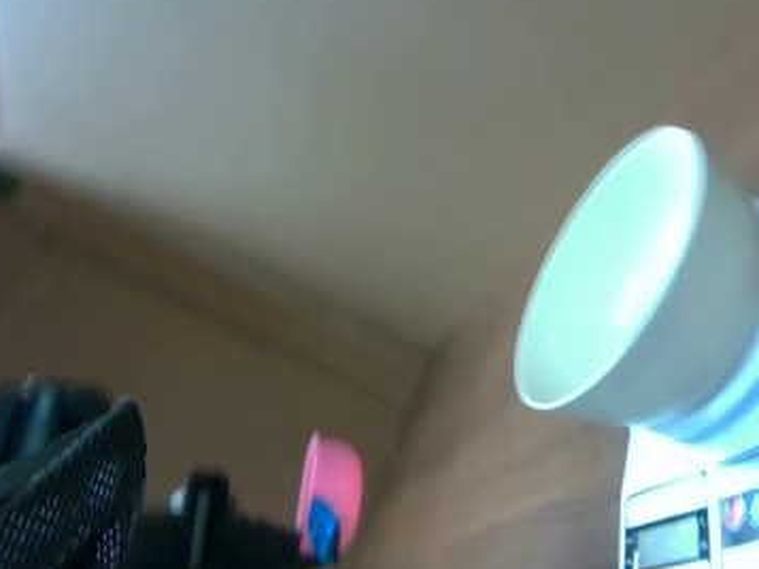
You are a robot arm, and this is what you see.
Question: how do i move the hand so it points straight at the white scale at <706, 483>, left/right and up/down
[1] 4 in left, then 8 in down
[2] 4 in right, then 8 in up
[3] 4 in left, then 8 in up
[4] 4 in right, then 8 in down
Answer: [4]

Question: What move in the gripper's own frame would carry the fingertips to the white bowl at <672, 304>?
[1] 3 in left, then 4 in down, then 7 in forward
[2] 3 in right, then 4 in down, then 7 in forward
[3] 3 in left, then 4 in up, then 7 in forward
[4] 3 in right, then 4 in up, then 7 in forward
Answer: [2]

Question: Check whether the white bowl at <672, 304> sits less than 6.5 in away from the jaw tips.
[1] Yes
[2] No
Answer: [2]

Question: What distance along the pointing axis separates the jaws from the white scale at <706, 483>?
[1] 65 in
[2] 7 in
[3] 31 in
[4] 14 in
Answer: [2]

